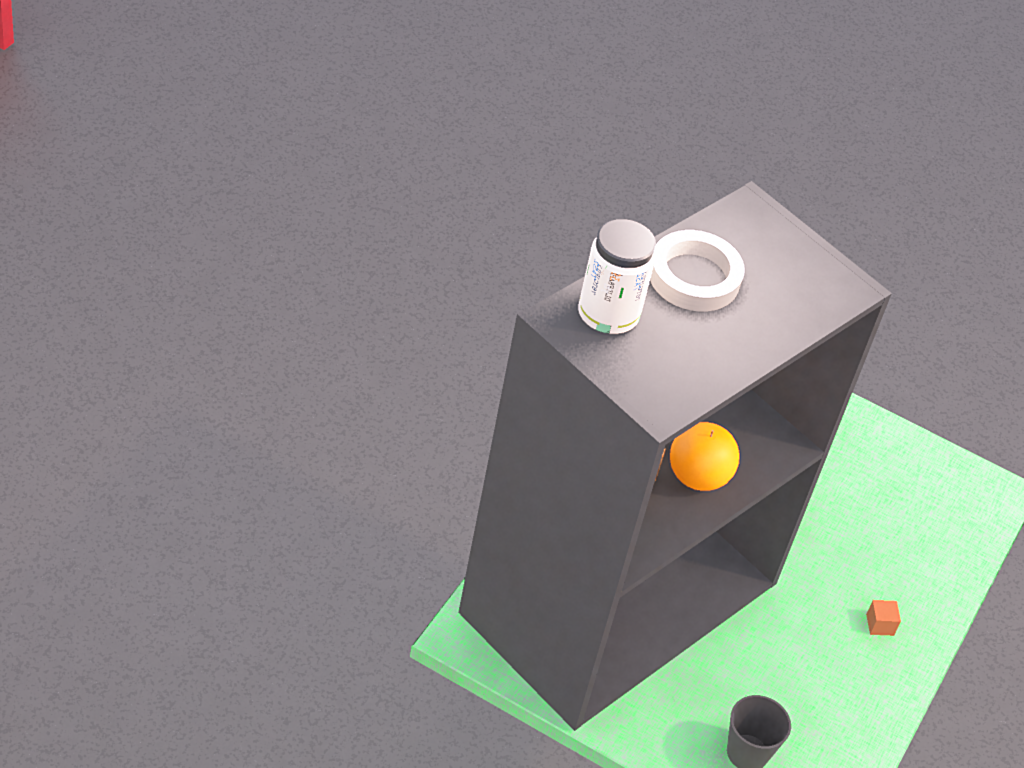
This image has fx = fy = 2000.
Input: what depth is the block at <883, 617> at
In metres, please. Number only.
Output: 2.70
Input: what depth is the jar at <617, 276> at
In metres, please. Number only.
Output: 2.15
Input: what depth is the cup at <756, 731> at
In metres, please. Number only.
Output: 2.58
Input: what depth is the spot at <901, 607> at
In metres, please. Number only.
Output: 2.76
